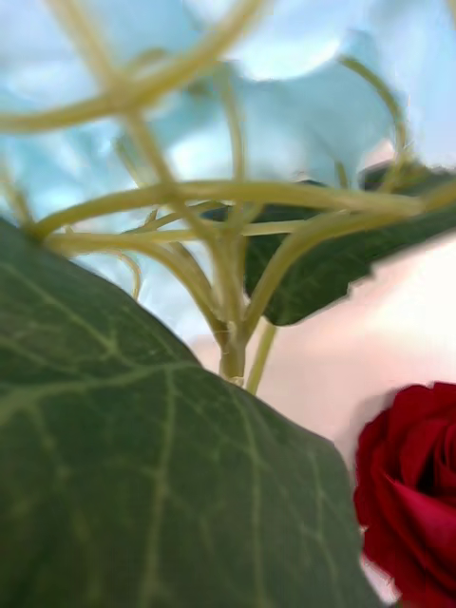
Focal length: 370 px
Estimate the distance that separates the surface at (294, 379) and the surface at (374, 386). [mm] 35
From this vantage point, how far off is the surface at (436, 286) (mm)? 150
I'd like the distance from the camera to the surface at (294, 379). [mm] 148
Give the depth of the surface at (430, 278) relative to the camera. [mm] 150
